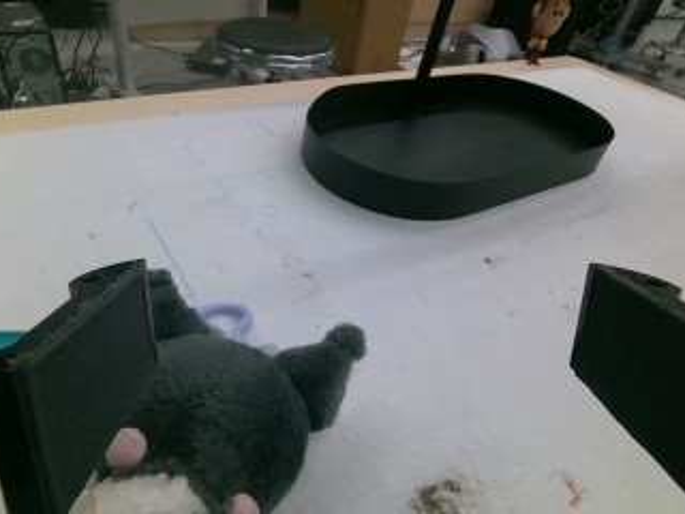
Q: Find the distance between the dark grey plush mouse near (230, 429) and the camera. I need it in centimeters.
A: 12.9 cm
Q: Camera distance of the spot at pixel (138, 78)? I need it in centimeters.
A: 183.8 cm
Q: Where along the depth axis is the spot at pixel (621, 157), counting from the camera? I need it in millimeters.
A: 464 mm
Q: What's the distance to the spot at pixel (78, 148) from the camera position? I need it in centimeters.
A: 31.5 cm
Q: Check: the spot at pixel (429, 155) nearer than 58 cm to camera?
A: yes
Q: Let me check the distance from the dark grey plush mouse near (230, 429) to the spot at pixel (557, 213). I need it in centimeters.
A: 31.0 cm
